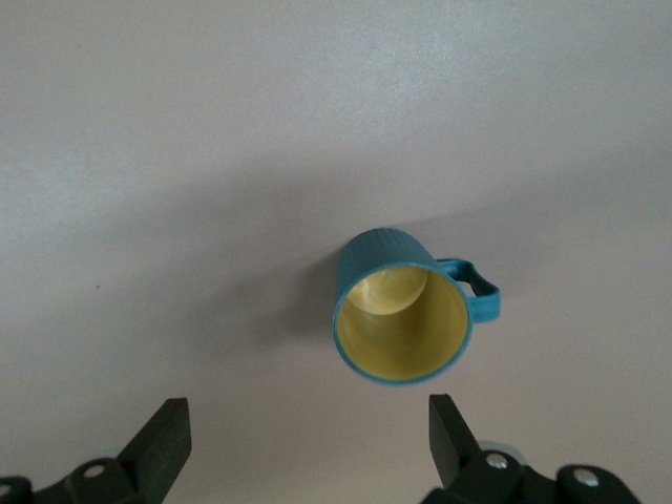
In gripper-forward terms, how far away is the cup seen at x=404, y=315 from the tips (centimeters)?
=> 17.8 cm
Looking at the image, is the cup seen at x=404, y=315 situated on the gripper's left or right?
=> Right
